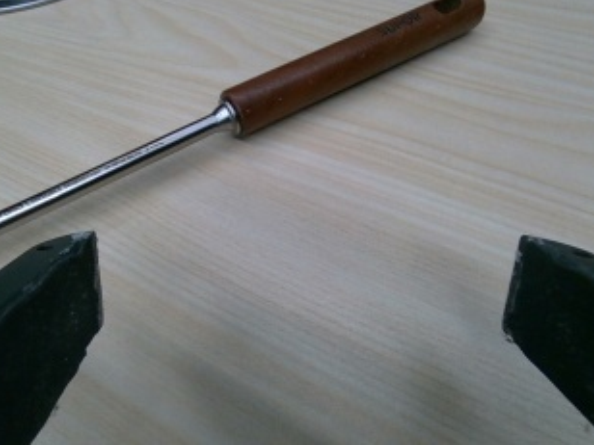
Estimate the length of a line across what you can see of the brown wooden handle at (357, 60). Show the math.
Physical size ≈ 1.6 cm
Edges: (348, 39), (366, 78)
Size in pixels = √((366 - 348)² + (78 - 39)²) = 43 px
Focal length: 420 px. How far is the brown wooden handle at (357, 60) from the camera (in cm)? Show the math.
Distance = focal length × physical size / size in pixels = 420 × 1.6 / 43 = 15.6 cm
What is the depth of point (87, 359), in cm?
11.5
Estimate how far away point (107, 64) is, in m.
0.186
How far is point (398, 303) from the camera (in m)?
0.121
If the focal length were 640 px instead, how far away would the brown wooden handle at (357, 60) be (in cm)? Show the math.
Distance = focal length × physical size / size in pixels = 640 × 1.6 / 43 = 23.8 cm
